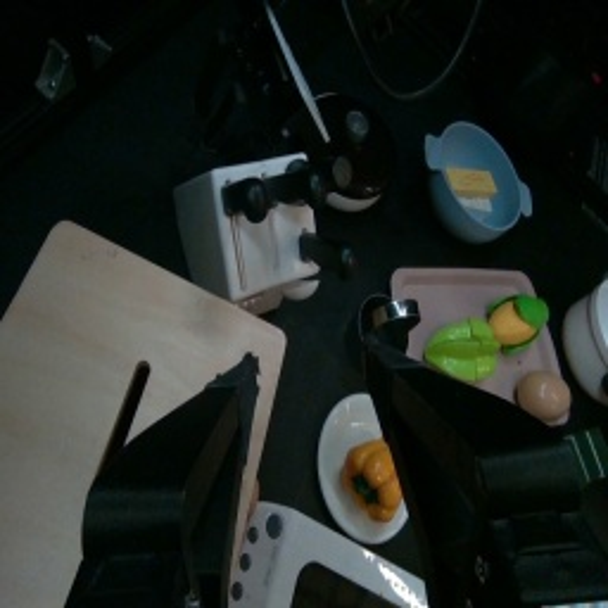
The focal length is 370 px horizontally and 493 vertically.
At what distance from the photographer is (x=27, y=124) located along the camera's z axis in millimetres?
311

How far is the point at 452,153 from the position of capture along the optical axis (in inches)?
16.87

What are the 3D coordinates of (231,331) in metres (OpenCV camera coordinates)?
(-0.044, 0.011, 0.223)

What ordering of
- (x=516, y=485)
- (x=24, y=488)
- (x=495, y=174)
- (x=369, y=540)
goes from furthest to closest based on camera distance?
(x=495, y=174) > (x=369, y=540) > (x=24, y=488) > (x=516, y=485)

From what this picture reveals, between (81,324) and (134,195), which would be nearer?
(81,324)

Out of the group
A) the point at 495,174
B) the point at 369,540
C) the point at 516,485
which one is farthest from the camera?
the point at 495,174

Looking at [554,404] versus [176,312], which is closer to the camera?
[176,312]

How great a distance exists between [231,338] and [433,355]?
0.219m

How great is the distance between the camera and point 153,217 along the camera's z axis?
330 mm

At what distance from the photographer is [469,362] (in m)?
0.357

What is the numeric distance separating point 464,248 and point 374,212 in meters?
0.117

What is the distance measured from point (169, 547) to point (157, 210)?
0.302 meters

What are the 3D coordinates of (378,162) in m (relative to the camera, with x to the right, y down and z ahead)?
(0.075, -0.110, 0.378)

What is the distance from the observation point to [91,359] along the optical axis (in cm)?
19.6

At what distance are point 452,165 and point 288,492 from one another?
12.81 inches

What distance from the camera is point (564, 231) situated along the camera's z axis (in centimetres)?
50.3

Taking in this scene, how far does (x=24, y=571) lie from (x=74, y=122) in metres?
0.285

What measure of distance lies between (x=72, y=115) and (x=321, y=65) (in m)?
0.275

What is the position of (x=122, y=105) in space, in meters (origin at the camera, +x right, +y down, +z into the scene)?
(-0.174, -0.144, 0.352)

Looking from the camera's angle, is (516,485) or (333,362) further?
(333,362)

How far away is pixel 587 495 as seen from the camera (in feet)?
1.282

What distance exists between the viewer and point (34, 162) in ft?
1.024

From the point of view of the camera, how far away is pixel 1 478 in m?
0.172
